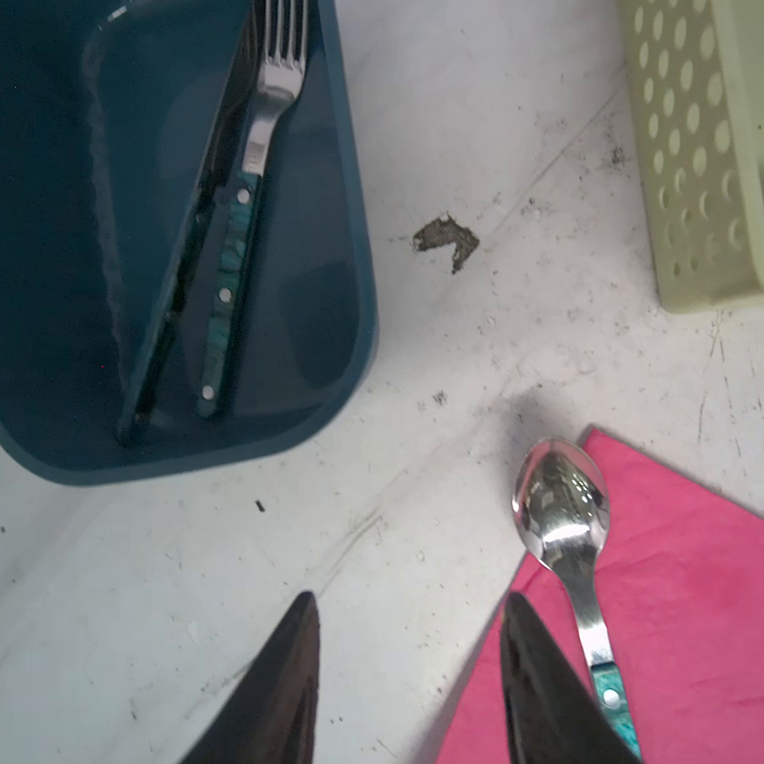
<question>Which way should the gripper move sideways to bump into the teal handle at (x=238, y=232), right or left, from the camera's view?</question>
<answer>left</answer>
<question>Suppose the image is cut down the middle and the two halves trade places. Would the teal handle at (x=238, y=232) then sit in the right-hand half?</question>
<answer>yes</answer>
